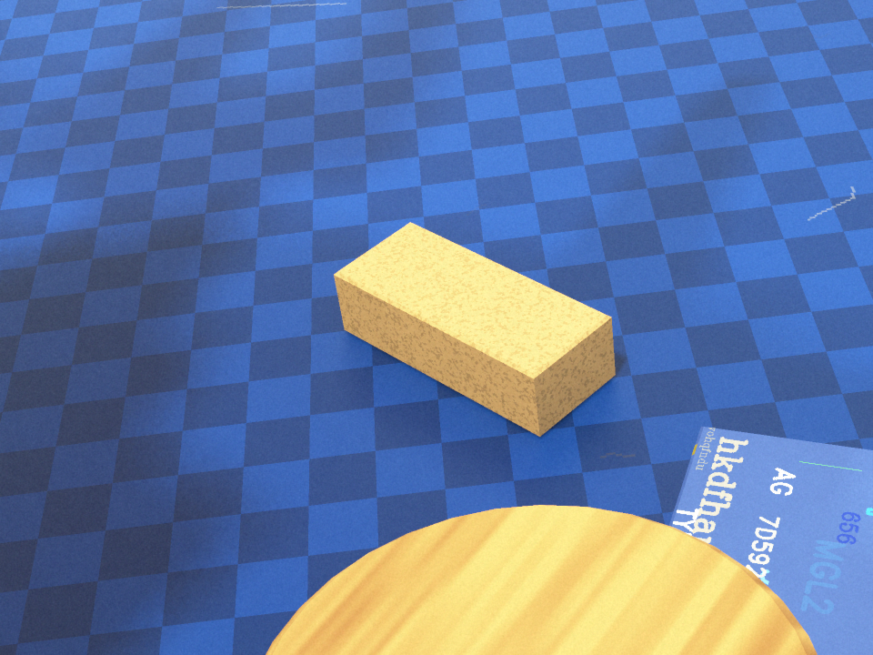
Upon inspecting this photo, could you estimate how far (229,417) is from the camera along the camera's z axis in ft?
1.42

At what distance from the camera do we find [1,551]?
1.325 ft

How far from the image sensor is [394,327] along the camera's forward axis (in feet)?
1.43

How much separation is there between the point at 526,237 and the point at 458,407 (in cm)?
7.5

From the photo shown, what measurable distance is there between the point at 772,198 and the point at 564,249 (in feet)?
0.21

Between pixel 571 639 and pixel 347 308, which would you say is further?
pixel 347 308

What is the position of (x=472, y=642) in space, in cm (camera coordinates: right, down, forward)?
(0.5, 4.4, 22.9)

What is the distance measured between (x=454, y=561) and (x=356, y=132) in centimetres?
31.3

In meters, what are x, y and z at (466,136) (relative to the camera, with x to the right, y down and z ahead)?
(0.010, -0.061, 0.528)

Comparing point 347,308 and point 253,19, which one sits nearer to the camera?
point 347,308

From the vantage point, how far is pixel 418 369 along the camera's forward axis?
43.8 cm

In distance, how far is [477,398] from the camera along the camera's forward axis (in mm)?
424

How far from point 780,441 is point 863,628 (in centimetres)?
5.5

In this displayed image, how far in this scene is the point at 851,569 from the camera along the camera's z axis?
334 millimetres

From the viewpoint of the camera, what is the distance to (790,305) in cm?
44.2

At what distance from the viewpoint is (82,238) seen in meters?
0.51

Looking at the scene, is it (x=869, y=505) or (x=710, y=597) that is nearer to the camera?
(x=710, y=597)

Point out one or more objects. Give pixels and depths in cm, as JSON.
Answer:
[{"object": "box", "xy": [477, 327], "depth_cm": 41.7}]
